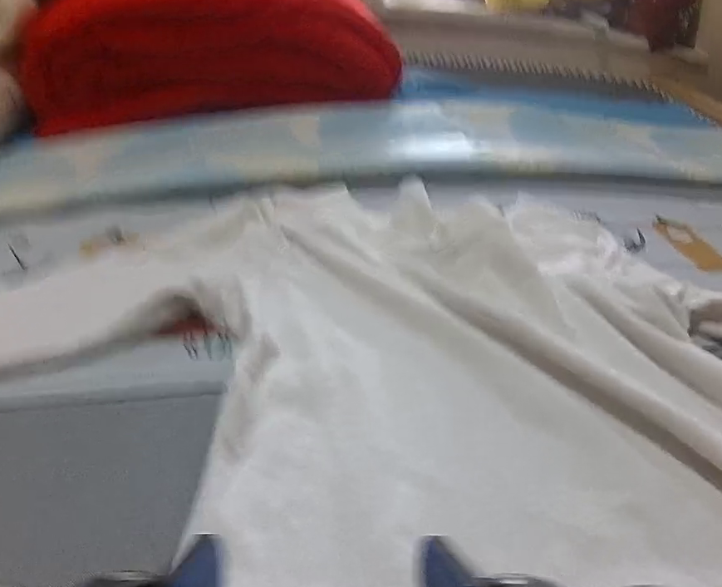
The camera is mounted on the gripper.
**Question:** Would you say the spot at pixel 366,272 or the spot at pixel 523,411 is farther from the camera? Answer in JSON.
**Answer:** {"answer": "spot at pixel 366,272"}

**Question:** Would you say the spot at pixel 611,263 or the spot at pixel 100,356 is farther from the camera? Answer in JSON.
**Answer:** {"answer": "spot at pixel 611,263"}

**Question:** Would you say the spot at pixel 608,576 or the spot at pixel 553,322 is farther from the camera? Answer in JSON.
**Answer:** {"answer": "spot at pixel 553,322"}

**Question:** How far are the spot at pixel 100,356 and the spot at pixel 366,272 from each other (cm)? Answer in JSON.
**Answer:** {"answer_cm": 22.8}

**Question:** What's the depth of the spot at pixel 64,396 in this frame (cm)? Answer in JSON.
**Answer:** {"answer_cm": 36.3}

